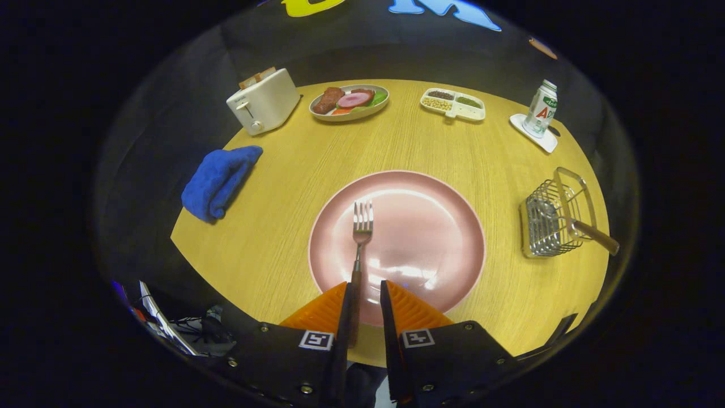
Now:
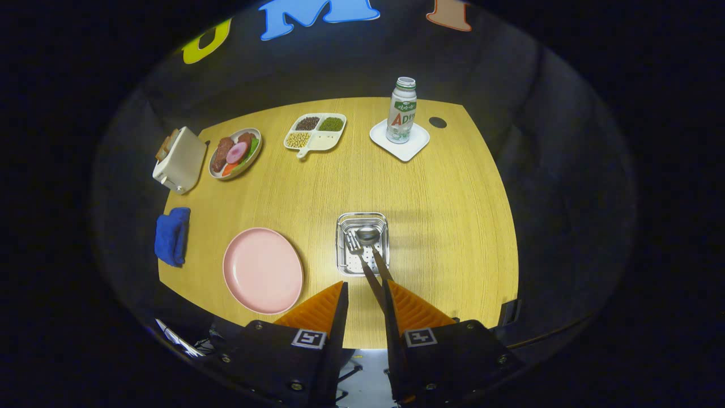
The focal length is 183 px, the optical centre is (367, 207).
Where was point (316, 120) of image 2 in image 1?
[449, 95]
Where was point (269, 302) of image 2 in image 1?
hidden
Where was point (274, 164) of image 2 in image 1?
[411, 119]
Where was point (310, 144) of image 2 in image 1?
[454, 111]
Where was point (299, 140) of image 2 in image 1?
[440, 105]
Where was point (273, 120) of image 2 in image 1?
[391, 86]
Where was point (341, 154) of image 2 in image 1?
[489, 129]
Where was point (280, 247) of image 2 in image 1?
[436, 212]
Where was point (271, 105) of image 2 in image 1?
[386, 74]
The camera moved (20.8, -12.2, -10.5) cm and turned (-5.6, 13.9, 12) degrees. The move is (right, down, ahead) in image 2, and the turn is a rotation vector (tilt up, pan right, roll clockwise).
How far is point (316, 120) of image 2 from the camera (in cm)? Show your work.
In image 1: (449, 95)
Lens distortion: too large to triangulate
Depth by eye ≈ 46.7 cm
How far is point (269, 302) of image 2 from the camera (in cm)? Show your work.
In image 1: hidden, so can't triangulate
Depth by eye ≈ 28.8 cm
